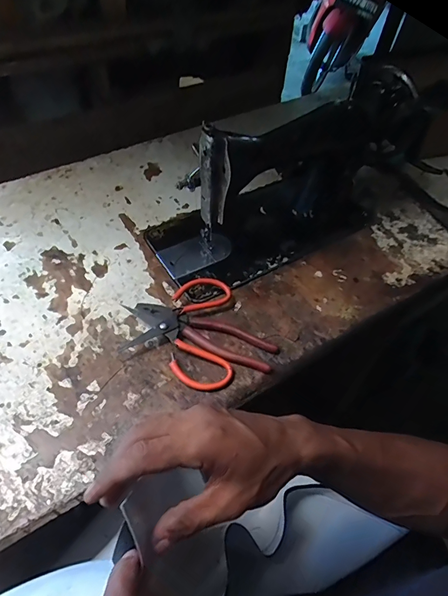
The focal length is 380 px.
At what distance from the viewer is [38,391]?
455mm

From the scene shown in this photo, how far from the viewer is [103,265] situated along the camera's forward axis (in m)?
0.59

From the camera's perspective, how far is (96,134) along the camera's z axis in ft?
2.89

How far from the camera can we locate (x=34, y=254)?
595 mm

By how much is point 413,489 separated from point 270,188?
0.53m

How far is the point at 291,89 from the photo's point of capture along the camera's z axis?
2.59 metres

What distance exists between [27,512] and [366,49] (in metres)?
2.81

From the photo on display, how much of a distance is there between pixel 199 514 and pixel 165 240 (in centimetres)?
43.8

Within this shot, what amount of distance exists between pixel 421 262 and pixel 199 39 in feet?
2.19

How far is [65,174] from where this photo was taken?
71.7 centimetres

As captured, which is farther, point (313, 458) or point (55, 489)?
point (55, 489)

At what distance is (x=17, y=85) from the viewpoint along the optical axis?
773mm

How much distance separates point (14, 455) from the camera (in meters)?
0.41

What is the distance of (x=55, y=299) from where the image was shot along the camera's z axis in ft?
1.78

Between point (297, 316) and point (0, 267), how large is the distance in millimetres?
447

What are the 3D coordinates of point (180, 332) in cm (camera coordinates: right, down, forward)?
(-5.7, 4.5, 50.5)

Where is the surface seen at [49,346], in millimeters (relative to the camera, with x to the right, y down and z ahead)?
(-225, 63, 496)

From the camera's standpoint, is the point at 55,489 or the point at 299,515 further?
the point at 299,515

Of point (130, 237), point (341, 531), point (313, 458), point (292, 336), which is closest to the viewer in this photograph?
point (313, 458)

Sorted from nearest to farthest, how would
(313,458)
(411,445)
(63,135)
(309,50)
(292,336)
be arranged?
(313,458) < (411,445) < (292,336) < (63,135) < (309,50)

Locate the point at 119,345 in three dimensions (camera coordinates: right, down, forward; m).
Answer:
(-0.137, 0.062, 0.501)

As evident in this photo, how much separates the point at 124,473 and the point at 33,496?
0.651 feet

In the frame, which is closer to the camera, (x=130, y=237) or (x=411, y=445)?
(x=411, y=445)
